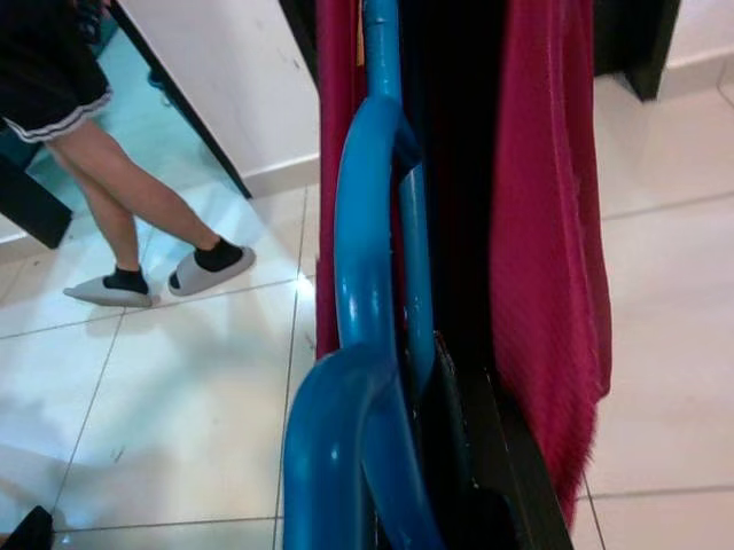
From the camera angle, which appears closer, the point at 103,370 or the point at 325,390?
the point at 325,390

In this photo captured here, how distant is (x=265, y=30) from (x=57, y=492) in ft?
3.72

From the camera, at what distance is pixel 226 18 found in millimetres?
1016

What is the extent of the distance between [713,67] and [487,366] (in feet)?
4.51

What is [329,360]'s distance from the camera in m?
0.06

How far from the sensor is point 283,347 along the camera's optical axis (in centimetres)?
105.0

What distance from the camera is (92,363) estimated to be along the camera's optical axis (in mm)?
1216

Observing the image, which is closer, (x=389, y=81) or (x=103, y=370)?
(x=389, y=81)

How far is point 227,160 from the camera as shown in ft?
4.34

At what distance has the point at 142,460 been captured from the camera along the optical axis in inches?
39.60

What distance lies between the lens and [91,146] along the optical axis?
36.16 inches

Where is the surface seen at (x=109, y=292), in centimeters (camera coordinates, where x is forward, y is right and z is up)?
(128.3, -71.5, -6.6)

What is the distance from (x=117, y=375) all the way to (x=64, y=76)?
0.70 metres

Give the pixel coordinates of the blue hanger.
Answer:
[367, 275]

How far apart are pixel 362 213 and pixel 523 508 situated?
0.155 ft

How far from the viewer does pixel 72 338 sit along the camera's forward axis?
1.29 m

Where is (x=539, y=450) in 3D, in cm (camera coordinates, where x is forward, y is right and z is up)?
(7.2, 2.7, -2.9)

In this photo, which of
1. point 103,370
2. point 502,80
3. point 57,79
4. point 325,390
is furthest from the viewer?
point 103,370
